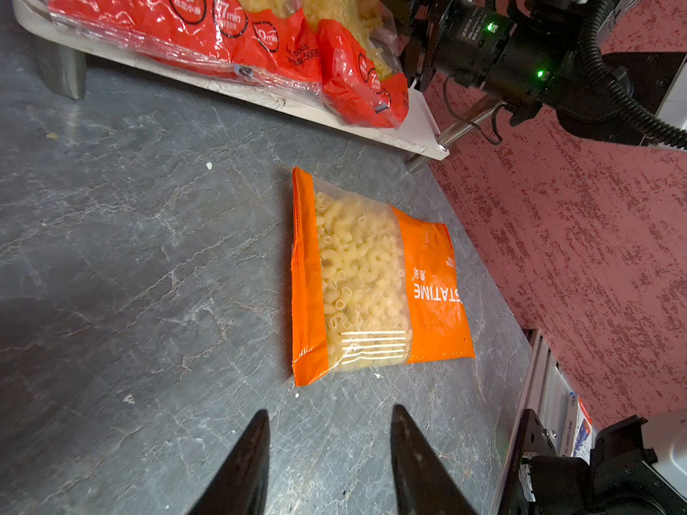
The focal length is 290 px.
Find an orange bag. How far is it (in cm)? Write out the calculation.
Location: (378, 311)
Edges: (356, 194), (384, 365)
Size in pixels = √((384 - 356)² + (365 - 194)²) = 173 px
Actual size ≈ 16.5 cm
Depth = focal length × actual size / size in pixels = 290 × 16.5 / 173 = 27.7 cm
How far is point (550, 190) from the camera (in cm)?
52.3
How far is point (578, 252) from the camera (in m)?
0.521
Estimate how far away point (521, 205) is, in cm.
55.6
